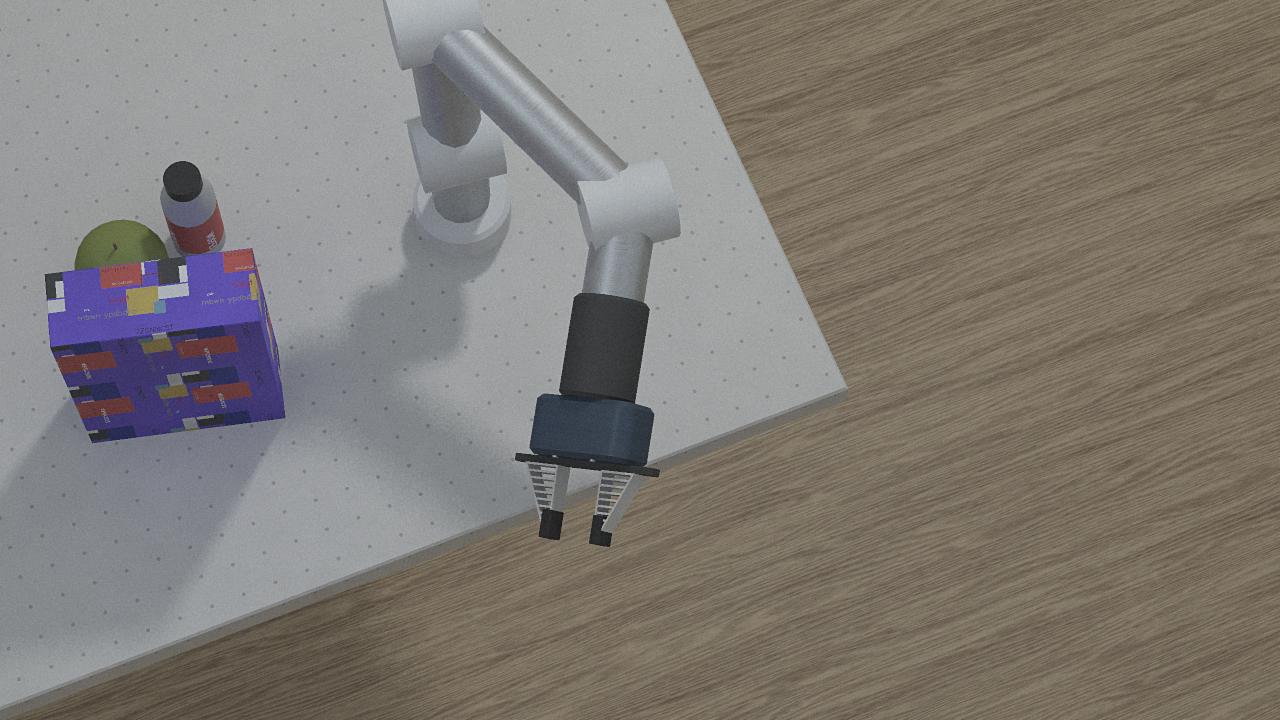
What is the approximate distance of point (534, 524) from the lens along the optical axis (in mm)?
3327

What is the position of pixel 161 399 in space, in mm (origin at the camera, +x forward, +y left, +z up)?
(2281, 373, -31)

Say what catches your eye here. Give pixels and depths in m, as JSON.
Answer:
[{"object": "bottle", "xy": [191, 211], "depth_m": 2.328}]

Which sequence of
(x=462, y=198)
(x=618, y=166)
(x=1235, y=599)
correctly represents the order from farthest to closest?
1. (x=1235, y=599)
2. (x=462, y=198)
3. (x=618, y=166)

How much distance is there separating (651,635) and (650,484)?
0.591 ft

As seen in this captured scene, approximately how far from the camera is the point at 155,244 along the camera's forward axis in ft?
7.707

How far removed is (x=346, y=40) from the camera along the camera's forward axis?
2.488 m

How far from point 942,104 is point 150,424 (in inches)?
58.14

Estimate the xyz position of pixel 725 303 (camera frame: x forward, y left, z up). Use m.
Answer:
(2.399, -0.070, 0.046)

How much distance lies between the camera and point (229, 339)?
2.194m

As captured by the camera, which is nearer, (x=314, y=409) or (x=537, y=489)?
(x=537, y=489)

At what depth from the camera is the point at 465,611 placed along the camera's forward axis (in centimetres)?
328.6

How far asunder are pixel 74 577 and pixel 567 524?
1.089 meters

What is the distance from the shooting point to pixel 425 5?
86.06 inches

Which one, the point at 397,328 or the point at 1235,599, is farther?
the point at 1235,599

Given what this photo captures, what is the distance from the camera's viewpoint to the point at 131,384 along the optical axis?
7.367 ft

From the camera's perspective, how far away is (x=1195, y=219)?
11.440ft

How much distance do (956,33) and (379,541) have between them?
149.8 centimetres
